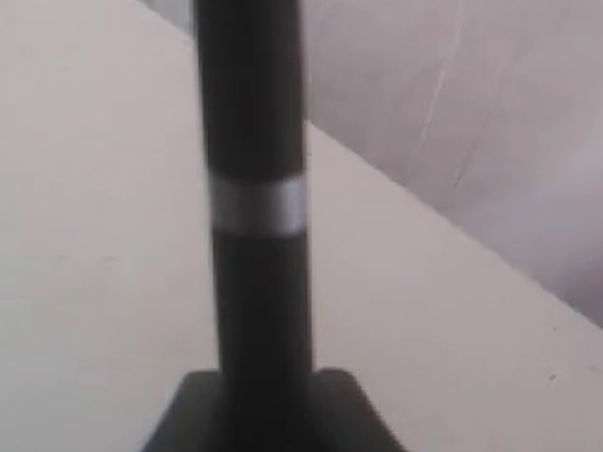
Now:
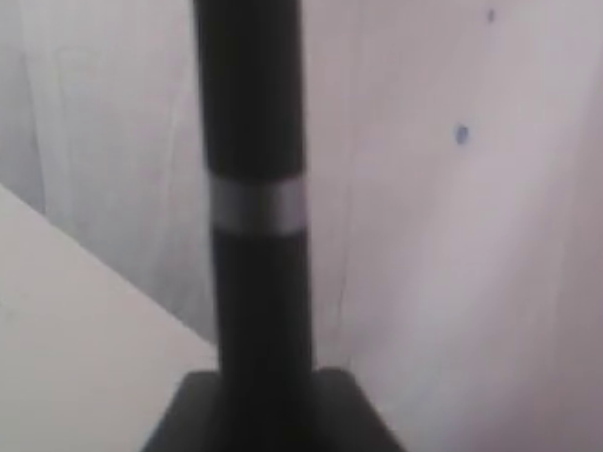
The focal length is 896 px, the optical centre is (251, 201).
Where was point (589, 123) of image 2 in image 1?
out of view
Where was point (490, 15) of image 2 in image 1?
out of view
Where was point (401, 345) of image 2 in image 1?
[525, 196]
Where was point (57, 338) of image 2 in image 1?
hidden
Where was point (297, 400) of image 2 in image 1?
on the gripper
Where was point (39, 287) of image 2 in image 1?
hidden
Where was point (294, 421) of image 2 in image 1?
on the gripper
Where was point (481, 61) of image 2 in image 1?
out of view
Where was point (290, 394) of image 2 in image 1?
on the gripper
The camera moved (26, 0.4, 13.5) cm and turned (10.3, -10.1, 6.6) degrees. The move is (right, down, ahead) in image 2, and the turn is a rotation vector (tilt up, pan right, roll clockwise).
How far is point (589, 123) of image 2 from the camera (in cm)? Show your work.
Match in image 1: out of view, so can't triangulate
Depth ~ 38.8 cm
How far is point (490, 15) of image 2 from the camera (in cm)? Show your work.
Match in image 1: out of view, so can't triangulate
Depth ~ 42.0 cm
